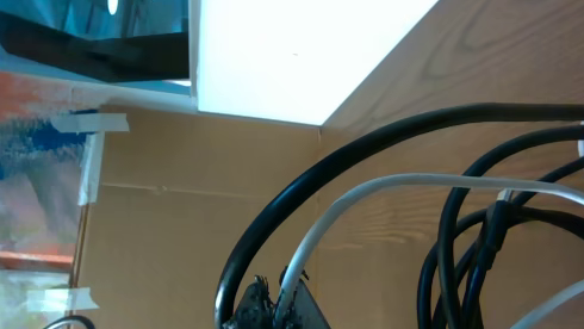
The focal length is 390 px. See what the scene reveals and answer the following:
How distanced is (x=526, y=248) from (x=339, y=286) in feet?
1.682

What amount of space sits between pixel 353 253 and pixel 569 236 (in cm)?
47.4

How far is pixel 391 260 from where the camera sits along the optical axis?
650mm

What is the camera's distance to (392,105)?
0.705 metres

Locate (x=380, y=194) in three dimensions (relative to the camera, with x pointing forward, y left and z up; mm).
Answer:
(713, -159, -55)

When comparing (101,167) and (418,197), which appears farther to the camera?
(101,167)

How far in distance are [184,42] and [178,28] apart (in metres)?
0.051

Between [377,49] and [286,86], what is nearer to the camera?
[377,49]

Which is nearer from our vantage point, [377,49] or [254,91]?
[377,49]

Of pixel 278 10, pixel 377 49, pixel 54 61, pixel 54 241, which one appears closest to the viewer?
pixel 278 10

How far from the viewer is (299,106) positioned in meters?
1.007

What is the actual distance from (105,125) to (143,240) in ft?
1.045

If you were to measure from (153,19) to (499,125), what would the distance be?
25.19 inches

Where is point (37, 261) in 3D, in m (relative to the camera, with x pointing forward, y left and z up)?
(0.867, 0.605, -0.231)

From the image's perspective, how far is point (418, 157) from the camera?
1.981ft

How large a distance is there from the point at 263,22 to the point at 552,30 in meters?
0.431

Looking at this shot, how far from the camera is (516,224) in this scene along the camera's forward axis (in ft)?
1.292

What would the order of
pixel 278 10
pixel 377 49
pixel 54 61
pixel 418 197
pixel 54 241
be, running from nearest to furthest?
pixel 418 197 < pixel 278 10 < pixel 377 49 < pixel 54 241 < pixel 54 61

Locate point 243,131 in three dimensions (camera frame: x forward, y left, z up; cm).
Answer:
(107.0, 13.6, 9.1)

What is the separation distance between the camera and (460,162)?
1.662 ft

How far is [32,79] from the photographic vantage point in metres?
0.967

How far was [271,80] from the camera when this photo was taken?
88.4 centimetres

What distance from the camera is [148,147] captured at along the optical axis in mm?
995
